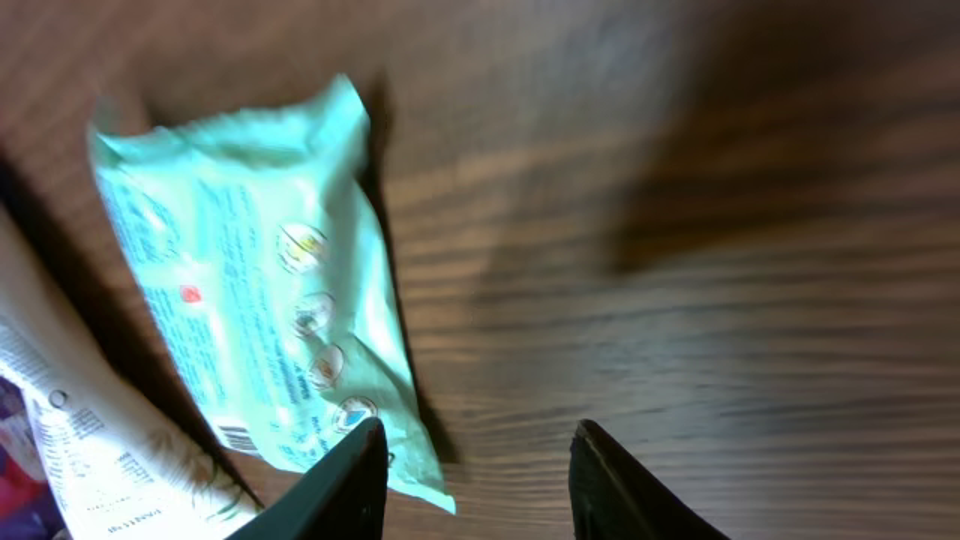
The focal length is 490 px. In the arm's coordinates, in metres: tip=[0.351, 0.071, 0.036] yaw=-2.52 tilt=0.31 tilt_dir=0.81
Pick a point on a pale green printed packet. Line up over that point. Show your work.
Pale green printed packet: pixel (242, 212)
Spot straight below the gripper: (522, 331)
Gap right in the image ≈ -0.060 m
Gap up in the image ≈ 0.035 m
Image right, in the arm's axes = (cos(yaw), sin(yaw)) = (cos(-2.52), sin(-2.52)) = (-0.813, -0.582)
Image up, in the arm's axes = (-sin(yaw), cos(yaw)) = (0.582, -0.813)
Move = gap right · image right + gap up · image up = -0.060 · (-0.813, -0.582) + 0.035 · (0.582, -0.813) = (0.069, 0.006) m
Goal = tip + move = (0.351, 0.071) + (0.069, 0.006) = (0.420, 0.077) m
Distance to move = √(0.069² + 0.006²) = 0.069 m
Already lined up (within 0.02 m)? 0.069 ≥ 0.02, so no
